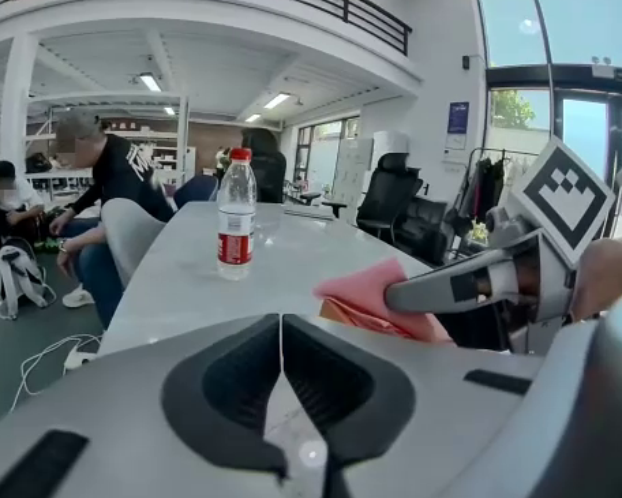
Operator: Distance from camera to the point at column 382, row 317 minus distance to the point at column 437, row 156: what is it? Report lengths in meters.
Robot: About -2.43 meters.
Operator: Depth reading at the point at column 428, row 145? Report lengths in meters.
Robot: About 2.69 meters.
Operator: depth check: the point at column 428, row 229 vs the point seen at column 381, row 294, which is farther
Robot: The point at column 428, row 229.
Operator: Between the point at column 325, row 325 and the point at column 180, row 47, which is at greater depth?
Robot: The point at column 180, row 47.
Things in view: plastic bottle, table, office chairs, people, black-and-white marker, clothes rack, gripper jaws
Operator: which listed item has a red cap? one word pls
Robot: Bottle
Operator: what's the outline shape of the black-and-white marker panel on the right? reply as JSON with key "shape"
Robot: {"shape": "square"}
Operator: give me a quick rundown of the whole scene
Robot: A wrist or hand-held gripper camera looks over a pale table in a bright, open workspace. A second gripper with a black-and-white marker reaches in from the right and is at a pink item on the table, with a clear drink bottle further back. People are on the left, and office chairs and large windows are in the background.
